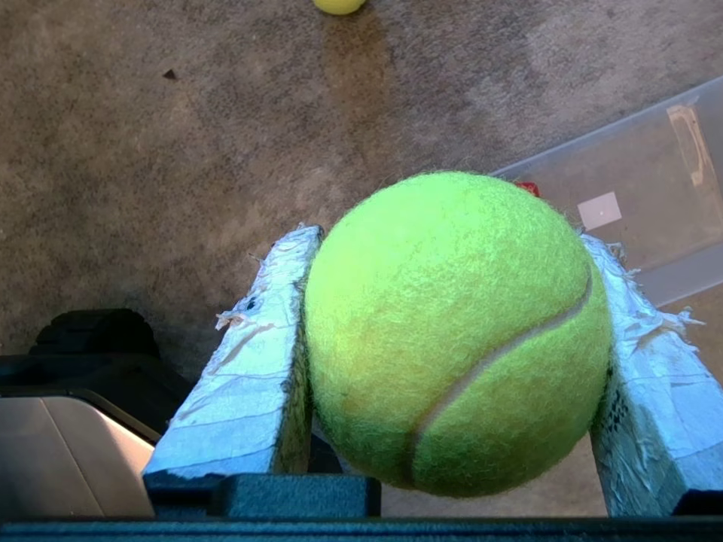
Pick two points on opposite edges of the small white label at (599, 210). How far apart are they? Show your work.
True span: about 4.0 cm
Edges: (581, 218), (617, 204)
Span in the image = sqrt((617 - 581)^2 + (218 - 204)^2) = 39 px
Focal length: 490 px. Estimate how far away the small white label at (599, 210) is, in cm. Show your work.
Depth = focal length * true span / span in the image = 490 * 4.0 / 39 = 50.3 cm
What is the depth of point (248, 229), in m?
0.53
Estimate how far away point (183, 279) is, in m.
0.55
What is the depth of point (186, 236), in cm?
53.8
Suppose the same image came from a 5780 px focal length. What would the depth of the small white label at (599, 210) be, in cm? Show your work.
Depth = focal length * true span / span in the image = 5780 * 4.0 / 39 = 592.8 cm
